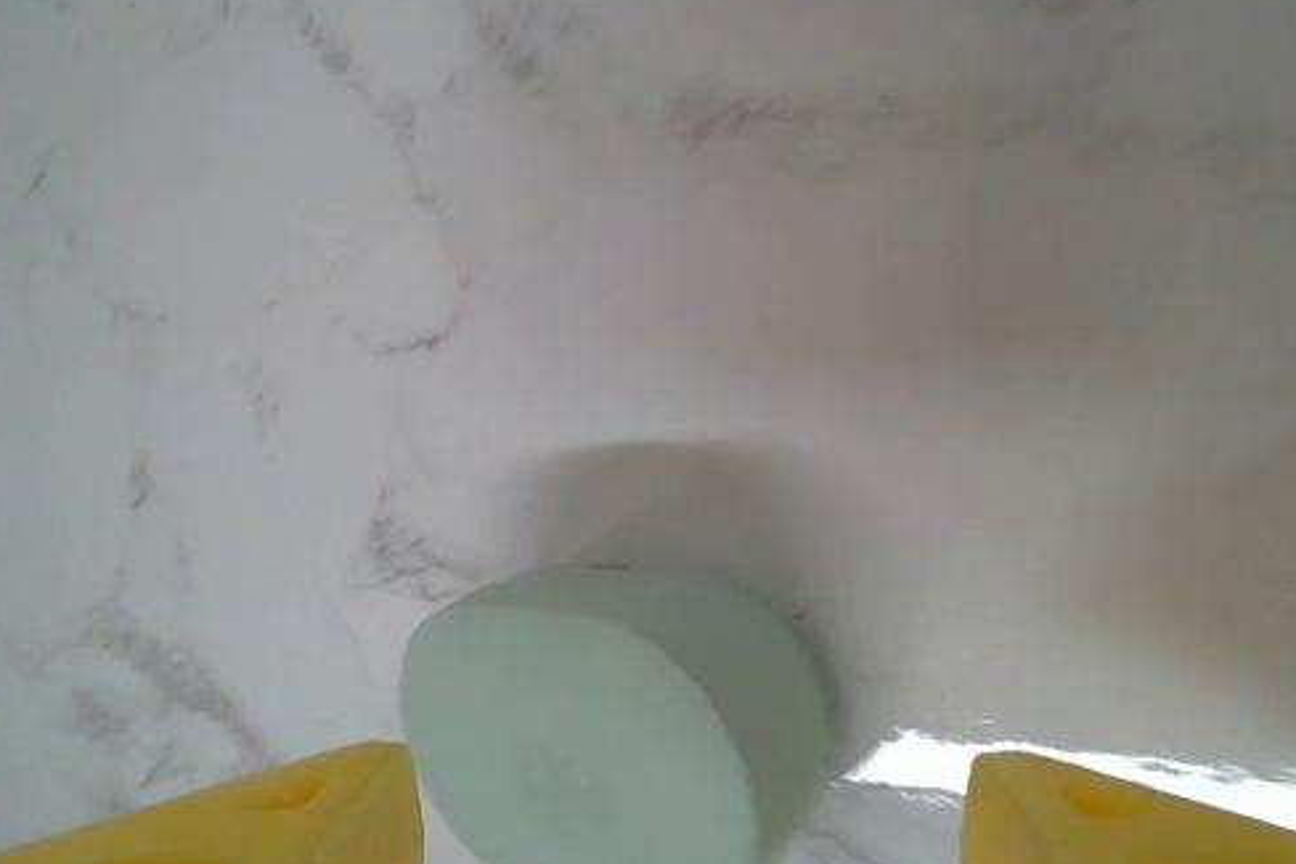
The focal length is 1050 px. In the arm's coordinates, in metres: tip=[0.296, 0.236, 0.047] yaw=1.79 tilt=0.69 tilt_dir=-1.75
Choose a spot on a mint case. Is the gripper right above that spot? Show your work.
Mint case: at (621, 740)
Going straight down, the gripper lands at: (898, 639)
Offset right in the picture ≈ -0.022 m
Offset up in the picture ≈ -0.010 m
Picture right, in the arm's axes = (cos(yaw), sin(yaw)) = (cos(1.79), sin(1.79)) = (-0.217, 0.976)
Picture up, in the arm's axes = (-sin(yaw), cos(yaw)) = (-0.976, -0.217)
Move = offset right × picture right + offset up × picture up = -0.022 × (-0.217, 0.976) + (-0.010) × (-0.976, -0.217) = (0.015, -0.019) m
Goal = tip + move = (0.296, 0.236) + (0.015, -0.019) = (0.311, 0.217) m
Distance to move = √(0.015² + (-0.019)²) = 0.024 m
Lined up (within 0.02 m)? 0.024 ≥ 0.02, so no
